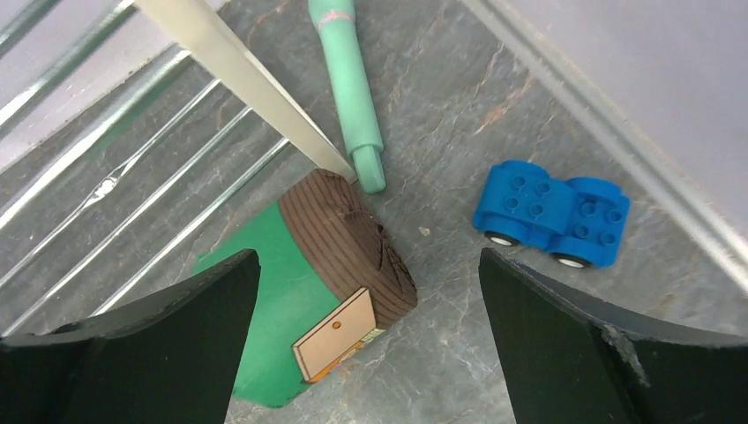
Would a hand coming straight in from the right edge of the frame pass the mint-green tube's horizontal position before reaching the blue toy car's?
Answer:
no
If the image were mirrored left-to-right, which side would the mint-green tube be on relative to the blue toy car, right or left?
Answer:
right
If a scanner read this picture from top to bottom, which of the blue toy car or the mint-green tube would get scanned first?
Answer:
the mint-green tube
